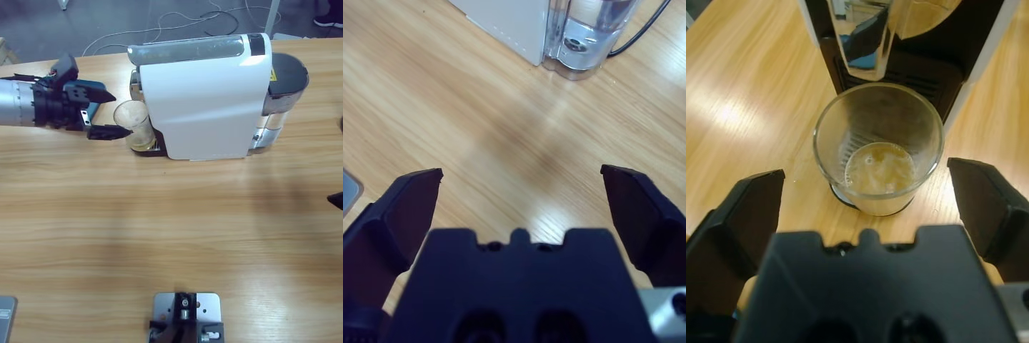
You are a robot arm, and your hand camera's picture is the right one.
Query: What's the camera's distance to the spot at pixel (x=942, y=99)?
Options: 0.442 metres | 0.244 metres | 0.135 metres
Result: 0.135 metres
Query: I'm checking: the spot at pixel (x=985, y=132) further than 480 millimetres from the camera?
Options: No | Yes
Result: No
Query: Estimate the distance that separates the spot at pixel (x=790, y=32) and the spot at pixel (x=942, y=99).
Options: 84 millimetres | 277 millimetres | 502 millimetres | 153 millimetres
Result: 277 millimetres
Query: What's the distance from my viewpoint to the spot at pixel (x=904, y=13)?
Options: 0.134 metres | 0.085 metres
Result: 0.085 metres
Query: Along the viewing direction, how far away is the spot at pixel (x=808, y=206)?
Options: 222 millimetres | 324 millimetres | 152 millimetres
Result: 222 millimetres
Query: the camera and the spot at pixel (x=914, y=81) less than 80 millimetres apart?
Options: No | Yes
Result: No
